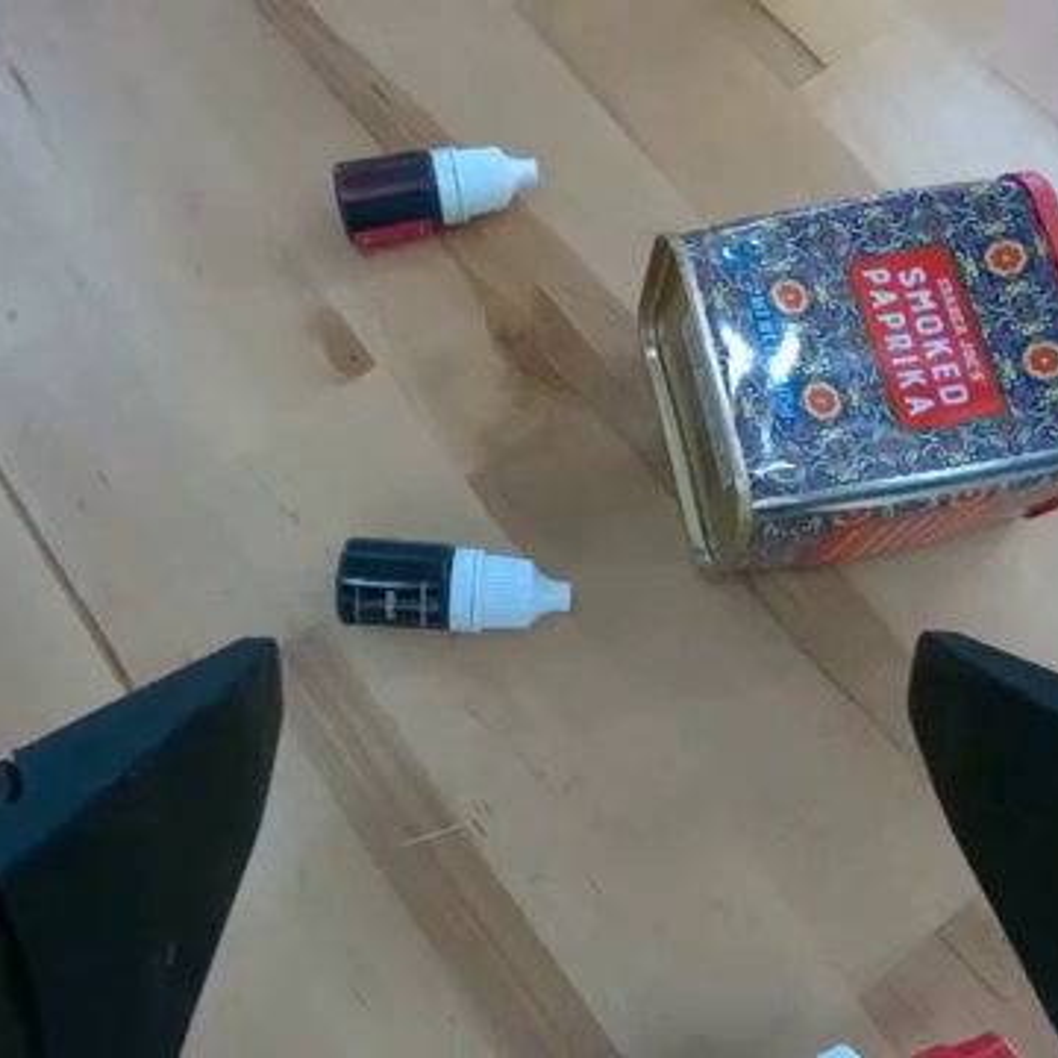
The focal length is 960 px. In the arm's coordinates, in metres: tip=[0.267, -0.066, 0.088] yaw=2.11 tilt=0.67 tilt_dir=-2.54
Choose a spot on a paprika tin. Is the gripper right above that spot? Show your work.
Paprika tin: pixel (886, 371)
Going straight down, the gripper lands at: (599, 757)
Error right in the image ≈ 0.055 m
Error up in the image ≈ 0.068 m
Image right, in the arm's axes = (cos(yaw), sin(yaw)) = (cos(2.11), sin(2.11)) = (-0.513, 0.858)
Image up, in the arm's axes = (-sin(yaw), cos(yaw)) = (-0.858, -0.513)
Move = error right × image right + error up × image up = 0.055 × (-0.513, 0.858) + 0.068 × (-0.858, -0.513) = (-0.087, 0.012) m
Goal = tip + move = (0.267, -0.066) + (-0.087, 0.012) = (0.180, -0.054) m
Distance to move = √((-0.087)² + 0.012²) = 0.088 m
Lined up (within 0.02 m)? 0.088 ≥ 0.02, so no
